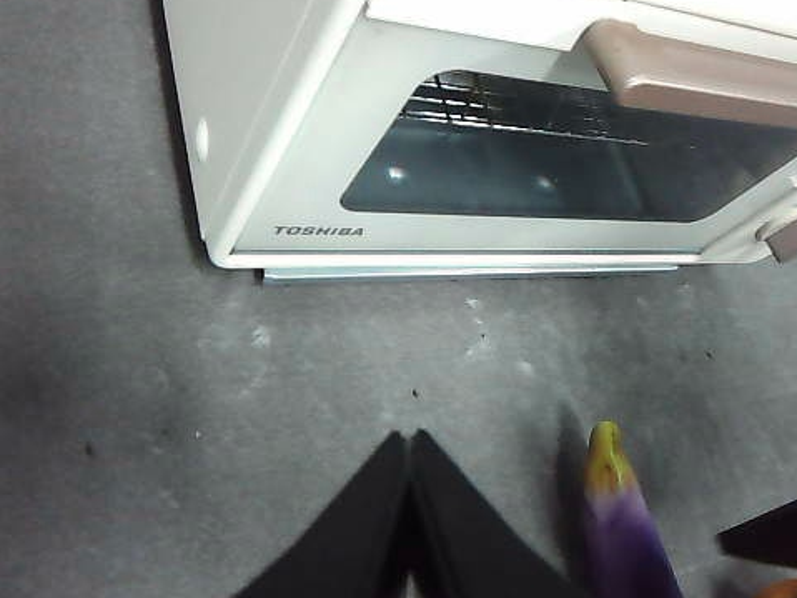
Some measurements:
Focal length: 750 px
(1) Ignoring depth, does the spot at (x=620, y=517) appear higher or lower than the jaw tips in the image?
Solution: The spot at (x=620, y=517) is lower in the image.
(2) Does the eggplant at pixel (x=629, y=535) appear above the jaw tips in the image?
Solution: No.
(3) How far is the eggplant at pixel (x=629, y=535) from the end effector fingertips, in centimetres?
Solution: The eggplant at pixel (x=629, y=535) lies roughly 25.8 cm from the fingertips.
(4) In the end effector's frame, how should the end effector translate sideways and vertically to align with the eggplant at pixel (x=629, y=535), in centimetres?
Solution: To line the gripper up with the eggplant at pixel (x=629, y=535) in its own frame, it should move 9.8 cm right and 16.2 cm down.
